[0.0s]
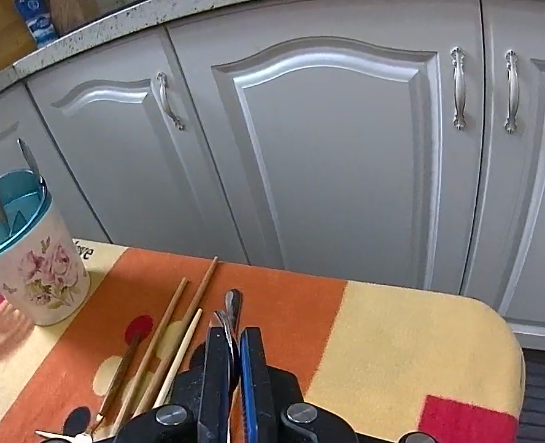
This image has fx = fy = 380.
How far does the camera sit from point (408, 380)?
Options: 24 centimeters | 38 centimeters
24 centimeters
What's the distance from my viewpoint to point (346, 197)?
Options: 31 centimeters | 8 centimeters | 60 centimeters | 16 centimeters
60 centimeters
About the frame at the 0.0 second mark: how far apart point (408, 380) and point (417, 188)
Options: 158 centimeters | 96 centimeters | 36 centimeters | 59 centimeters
36 centimeters
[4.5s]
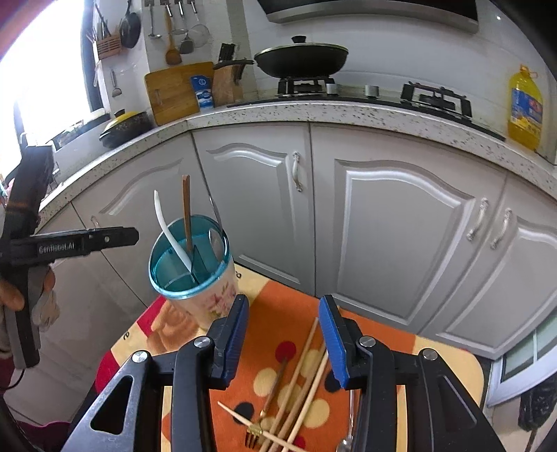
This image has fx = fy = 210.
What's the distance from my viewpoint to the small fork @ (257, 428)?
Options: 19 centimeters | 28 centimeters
19 centimeters
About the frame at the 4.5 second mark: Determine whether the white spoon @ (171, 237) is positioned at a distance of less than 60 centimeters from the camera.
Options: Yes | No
Yes
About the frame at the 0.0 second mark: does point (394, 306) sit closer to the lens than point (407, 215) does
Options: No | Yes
Yes
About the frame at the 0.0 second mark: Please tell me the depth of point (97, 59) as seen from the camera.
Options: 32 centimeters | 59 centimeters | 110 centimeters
59 centimeters
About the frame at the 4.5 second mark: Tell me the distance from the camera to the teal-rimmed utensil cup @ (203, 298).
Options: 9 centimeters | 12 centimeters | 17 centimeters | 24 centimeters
24 centimeters
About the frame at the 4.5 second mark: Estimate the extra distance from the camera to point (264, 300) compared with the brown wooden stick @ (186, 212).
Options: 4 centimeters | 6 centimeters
6 centimeters
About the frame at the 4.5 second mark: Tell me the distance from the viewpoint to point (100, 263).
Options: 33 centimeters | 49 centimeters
49 centimeters
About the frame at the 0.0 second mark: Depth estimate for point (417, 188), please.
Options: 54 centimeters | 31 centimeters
54 centimeters
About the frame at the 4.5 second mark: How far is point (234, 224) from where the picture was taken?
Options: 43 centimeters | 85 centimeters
85 centimeters
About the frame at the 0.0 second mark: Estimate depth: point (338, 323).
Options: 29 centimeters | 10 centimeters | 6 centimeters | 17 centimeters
29 centimeters
